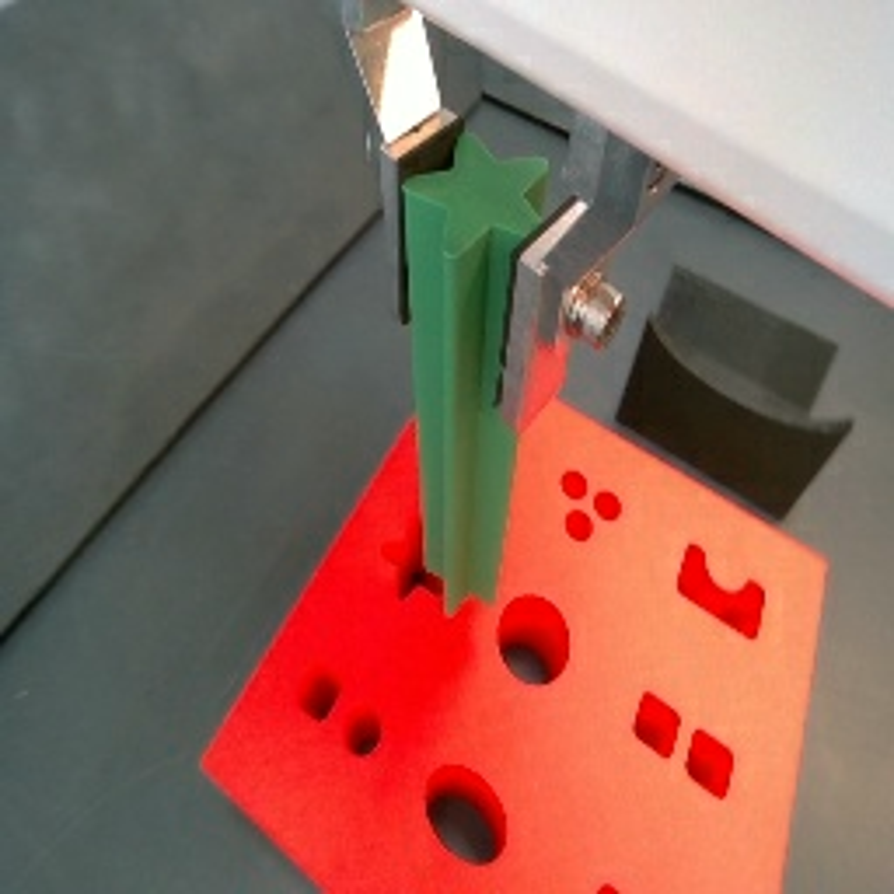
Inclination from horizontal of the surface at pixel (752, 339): 52 deg
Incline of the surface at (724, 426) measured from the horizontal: 90 deg
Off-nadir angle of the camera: 37 deg
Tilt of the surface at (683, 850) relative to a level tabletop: 1 deg
